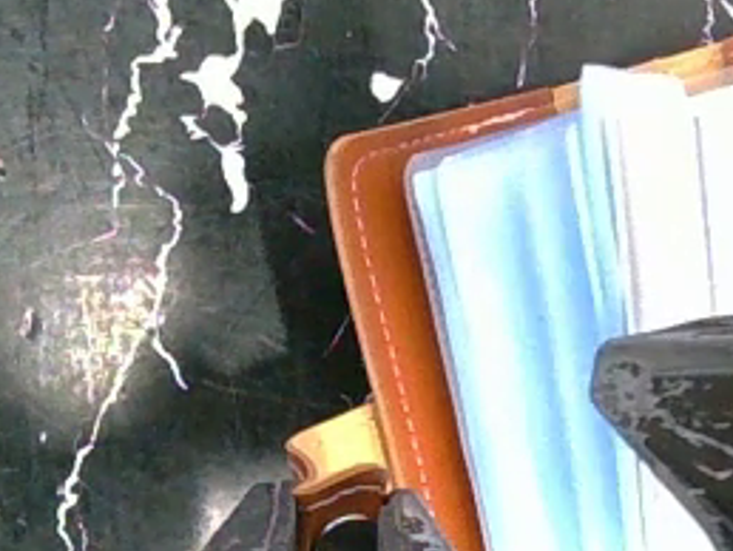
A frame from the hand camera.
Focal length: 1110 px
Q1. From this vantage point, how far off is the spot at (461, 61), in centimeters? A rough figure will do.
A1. About 21 cm

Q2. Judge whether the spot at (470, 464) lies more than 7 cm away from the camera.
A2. Yes

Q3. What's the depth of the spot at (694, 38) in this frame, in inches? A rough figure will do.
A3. About 9 in

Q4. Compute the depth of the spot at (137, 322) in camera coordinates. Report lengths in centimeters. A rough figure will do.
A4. About 19 cm

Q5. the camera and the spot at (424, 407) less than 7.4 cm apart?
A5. No

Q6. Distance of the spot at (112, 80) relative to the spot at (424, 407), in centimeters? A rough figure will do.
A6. About 7 cm

